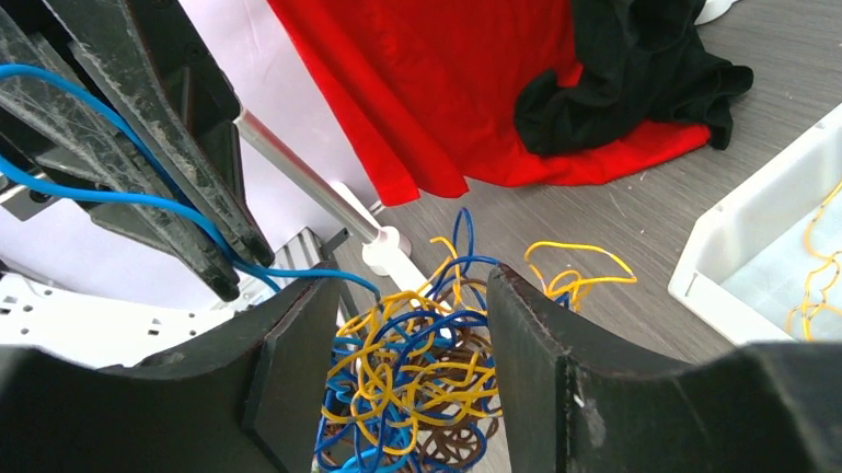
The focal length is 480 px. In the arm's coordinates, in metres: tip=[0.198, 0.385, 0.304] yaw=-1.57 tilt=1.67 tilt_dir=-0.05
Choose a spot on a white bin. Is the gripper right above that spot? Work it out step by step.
White bin: at (745, 264)
Where the gripper would land: below the picture
Error right in the picture: about 0.139 m
Error up in the picture: about 0.144 m
Picture right, in the arm's axes = (cos(yaw), sin(yaw)) = (cos(-1.57), sin(-1.57)) = (0.001, -1.000)
Picture up, in the arm's axes = (-sin(yaw), cos(yaw)) = (1.000, 0.001)
Move = error right * picture right + error up * picture up = 0.139 * (0.001, -1.000) + 0.144 * (1.000, 0.001) = (0.144, -0.139) m
New position = tip + move = (0.198, 0.385) + (0.144, -0.139) = (0.342, 0.246) m
Distance to move = sqrt(0.144^2 + (-0.139)^2) = 0.200 m
Lined up (within 0.02 m)? 0.200 >= 0.02, so no
